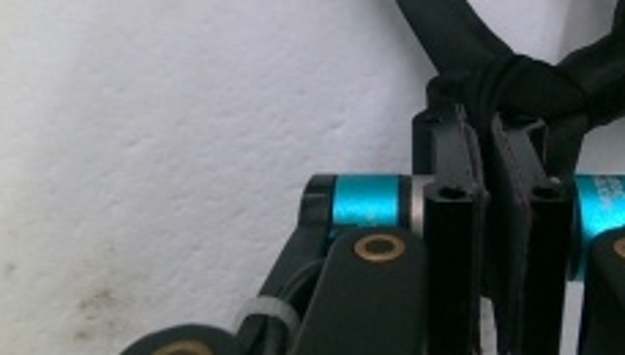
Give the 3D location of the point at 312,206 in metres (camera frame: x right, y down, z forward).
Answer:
(0.000, 0.004, 0.087)

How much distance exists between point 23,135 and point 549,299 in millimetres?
115

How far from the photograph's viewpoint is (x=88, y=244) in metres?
0.13

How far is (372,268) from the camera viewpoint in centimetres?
6.8

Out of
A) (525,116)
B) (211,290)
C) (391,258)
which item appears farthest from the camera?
(211,290)

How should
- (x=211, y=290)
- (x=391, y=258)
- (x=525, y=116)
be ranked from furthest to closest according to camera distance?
(x=211, y=290)
(x=525, y=116)
(x=391, y=258)

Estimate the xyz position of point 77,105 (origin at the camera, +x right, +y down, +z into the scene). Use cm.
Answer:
(-5.1, -1.6, 13.9)

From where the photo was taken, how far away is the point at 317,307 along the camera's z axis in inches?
2.49

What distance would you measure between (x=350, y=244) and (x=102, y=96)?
0.09 metres

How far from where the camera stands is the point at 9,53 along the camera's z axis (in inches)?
5.62

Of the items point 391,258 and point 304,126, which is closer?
point 391,258

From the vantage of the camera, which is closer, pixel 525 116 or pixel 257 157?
pixel 525 116

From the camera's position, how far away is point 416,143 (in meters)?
0.10

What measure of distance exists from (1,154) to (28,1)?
3.6 centimetres

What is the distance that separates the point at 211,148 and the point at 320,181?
0.171 feet

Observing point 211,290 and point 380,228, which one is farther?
point 211,290

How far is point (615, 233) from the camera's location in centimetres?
7.0

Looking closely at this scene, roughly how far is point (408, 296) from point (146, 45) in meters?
0.10

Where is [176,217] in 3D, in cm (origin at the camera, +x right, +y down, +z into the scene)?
(-2.8, 0.8, 13.4)

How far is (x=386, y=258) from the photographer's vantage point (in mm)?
70

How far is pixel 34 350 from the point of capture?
0.13 metres

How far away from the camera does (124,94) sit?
0.14 metres

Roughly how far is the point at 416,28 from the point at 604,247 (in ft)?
0.24
